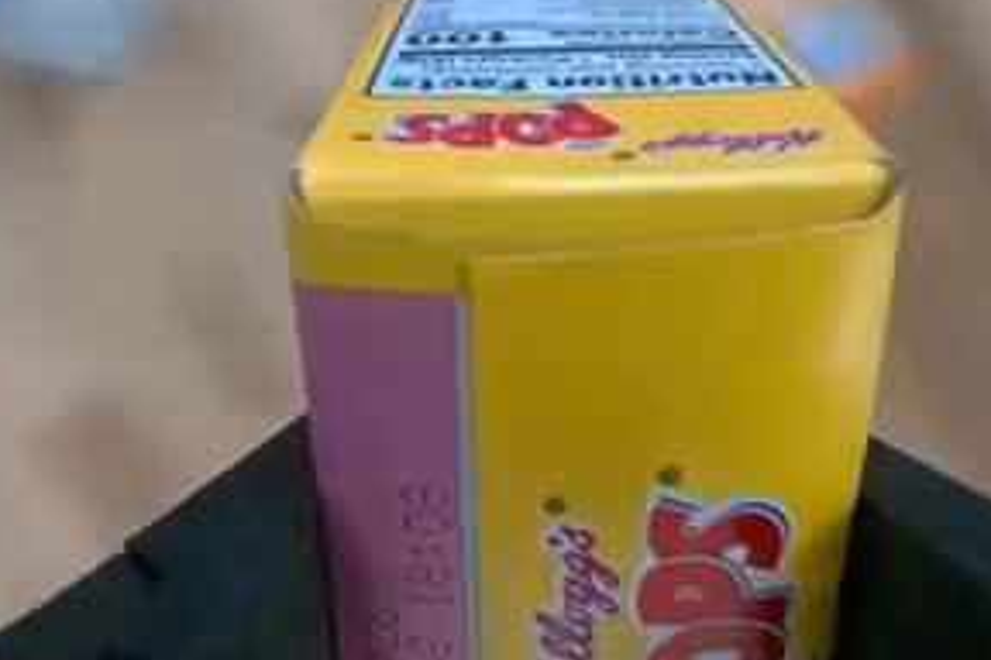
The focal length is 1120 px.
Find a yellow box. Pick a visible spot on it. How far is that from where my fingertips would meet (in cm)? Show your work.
Where the fingertips would meet: at (585, 458), depth ≈ 10.9 cm
Yellow box: at (597, 197), depth ≈ 8.1 cm
Ahead = object depth − fingertip depth = 8.1 − 10.9 = -2.8 cm
Right of the fingertips ≈ -0.2 cm
Down from the fingertips ≈ -2.4 cm
Total distance = √(ahead² + right² + down²) = √((-2.8)² + (-0.2)² + (-2.4)²) = 3.7 cm
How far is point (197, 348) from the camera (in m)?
0.405
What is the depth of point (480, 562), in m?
0.089
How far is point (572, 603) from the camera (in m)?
0.091
